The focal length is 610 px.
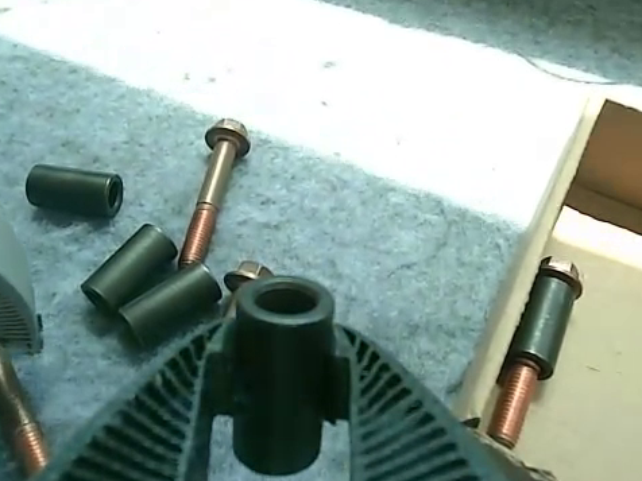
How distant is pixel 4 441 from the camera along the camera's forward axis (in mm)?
200

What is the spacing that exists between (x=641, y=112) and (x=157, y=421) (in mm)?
224

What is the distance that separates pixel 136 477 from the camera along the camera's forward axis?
0.275ft

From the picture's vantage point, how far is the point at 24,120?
0.286 m

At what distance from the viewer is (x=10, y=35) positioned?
0.322 metres

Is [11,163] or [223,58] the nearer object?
[11,163]

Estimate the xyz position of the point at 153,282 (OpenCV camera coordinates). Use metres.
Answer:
(-0.065, 0.016, 0.234)

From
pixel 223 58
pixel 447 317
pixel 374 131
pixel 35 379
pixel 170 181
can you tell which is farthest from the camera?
pixel 223 58

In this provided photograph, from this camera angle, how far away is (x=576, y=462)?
0.207m

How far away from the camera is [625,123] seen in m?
0.246

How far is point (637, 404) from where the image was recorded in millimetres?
220

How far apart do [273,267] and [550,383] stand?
0.368 ft

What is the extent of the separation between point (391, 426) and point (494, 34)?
30.5 cm

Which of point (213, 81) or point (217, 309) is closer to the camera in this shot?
point (217, 309)

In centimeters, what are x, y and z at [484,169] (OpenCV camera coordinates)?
(7.7, -3.3, 28.5)

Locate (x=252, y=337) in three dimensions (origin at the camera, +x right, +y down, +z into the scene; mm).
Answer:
(-13, 18, 116)

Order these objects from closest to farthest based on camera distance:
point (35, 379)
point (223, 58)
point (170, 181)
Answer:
point (35, 379)
point (170, 181)
point (223, 58)

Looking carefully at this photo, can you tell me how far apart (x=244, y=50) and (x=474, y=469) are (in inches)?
11.18

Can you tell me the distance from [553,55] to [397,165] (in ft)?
0.421

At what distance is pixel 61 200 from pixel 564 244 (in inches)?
8.26

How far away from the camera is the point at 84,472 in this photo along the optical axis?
0.268ft

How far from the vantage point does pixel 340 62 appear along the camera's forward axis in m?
0.325

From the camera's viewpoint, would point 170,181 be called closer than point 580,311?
No
